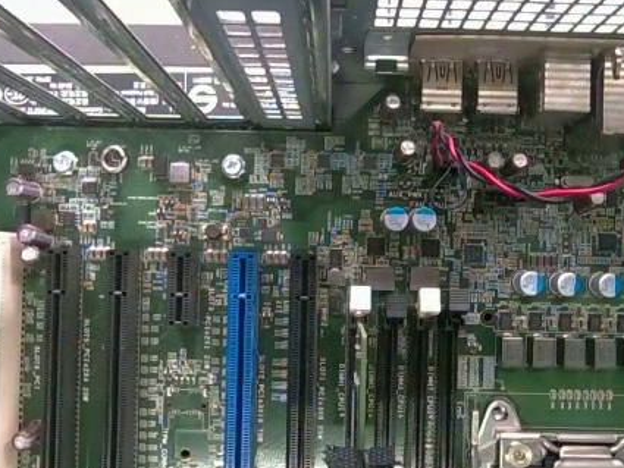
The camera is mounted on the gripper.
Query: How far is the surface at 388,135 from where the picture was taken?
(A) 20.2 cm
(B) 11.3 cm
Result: (A)
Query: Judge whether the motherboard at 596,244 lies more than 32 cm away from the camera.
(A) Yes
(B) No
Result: (B)
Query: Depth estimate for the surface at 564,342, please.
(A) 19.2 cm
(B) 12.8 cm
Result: (A)
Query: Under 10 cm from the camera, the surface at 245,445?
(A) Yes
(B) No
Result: (B)
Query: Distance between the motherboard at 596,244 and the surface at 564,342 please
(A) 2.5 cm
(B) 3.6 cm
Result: (B)
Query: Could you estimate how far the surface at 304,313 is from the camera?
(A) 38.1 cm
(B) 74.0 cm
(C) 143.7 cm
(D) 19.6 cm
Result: (D)
